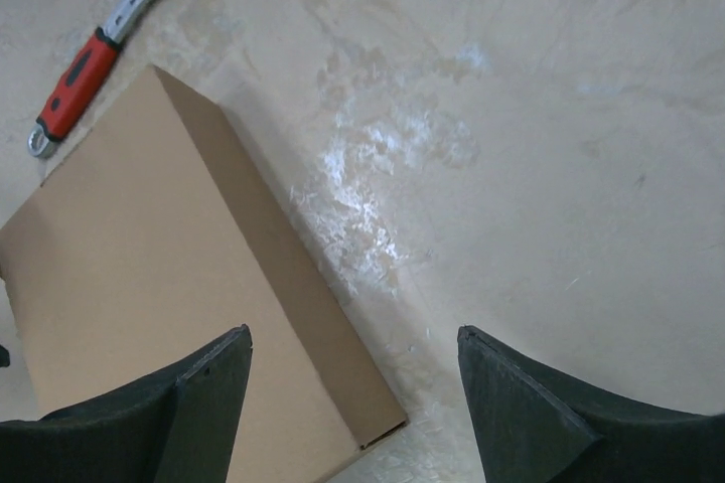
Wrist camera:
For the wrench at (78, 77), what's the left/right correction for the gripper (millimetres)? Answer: left by 247
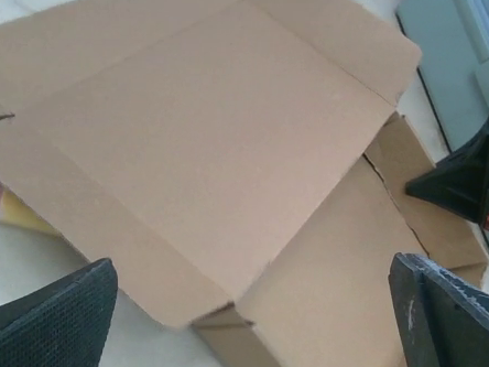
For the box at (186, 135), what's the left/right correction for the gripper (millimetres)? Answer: left by 62
